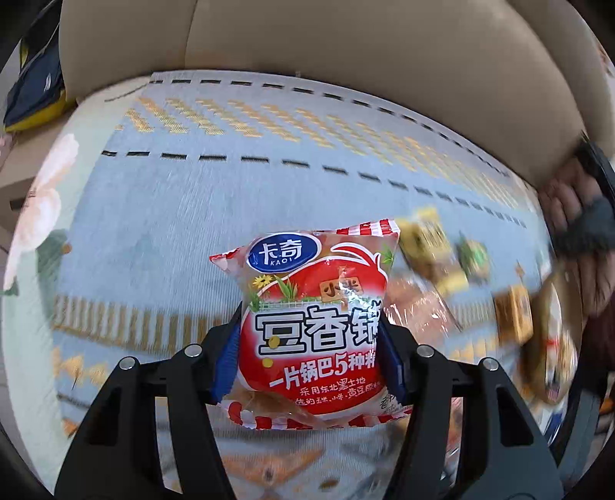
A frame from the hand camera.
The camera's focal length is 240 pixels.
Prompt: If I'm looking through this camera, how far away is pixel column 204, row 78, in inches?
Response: about 8.5 in

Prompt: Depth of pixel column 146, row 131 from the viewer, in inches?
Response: about 7.0 in

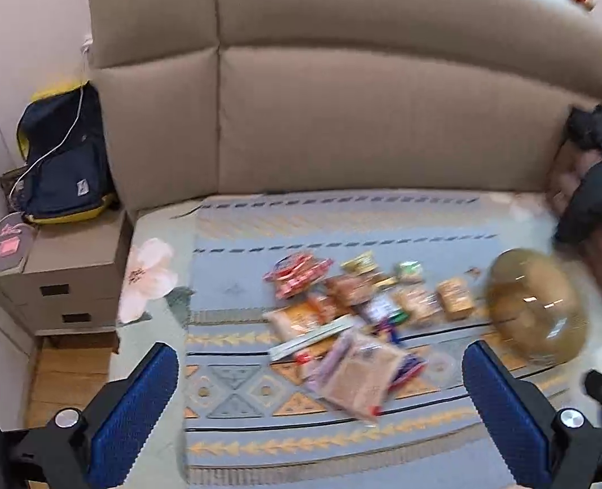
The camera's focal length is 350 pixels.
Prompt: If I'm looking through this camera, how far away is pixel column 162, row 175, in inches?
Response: about 28.1 in

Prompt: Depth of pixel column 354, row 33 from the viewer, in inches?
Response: about 24.2 in

